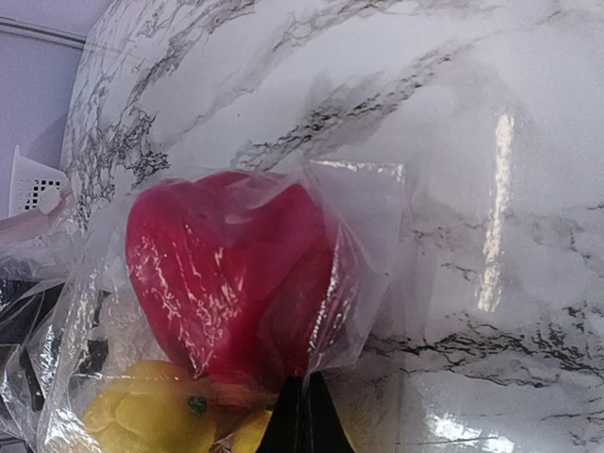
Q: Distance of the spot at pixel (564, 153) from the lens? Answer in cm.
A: ~7.5 cm
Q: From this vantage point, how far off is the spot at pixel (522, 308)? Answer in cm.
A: ~8.3 cm
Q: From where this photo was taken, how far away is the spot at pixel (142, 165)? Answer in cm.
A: ~25.2 cm
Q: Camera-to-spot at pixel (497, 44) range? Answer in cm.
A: ~8.7 cm
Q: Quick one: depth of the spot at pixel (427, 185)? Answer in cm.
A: ~10.6 cm
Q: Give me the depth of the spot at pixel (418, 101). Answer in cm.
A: ~10.8 cm
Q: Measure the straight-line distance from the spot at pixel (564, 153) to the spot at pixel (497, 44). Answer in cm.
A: ~4.4 cm
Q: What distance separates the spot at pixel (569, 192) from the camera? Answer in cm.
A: ~7.4 cm
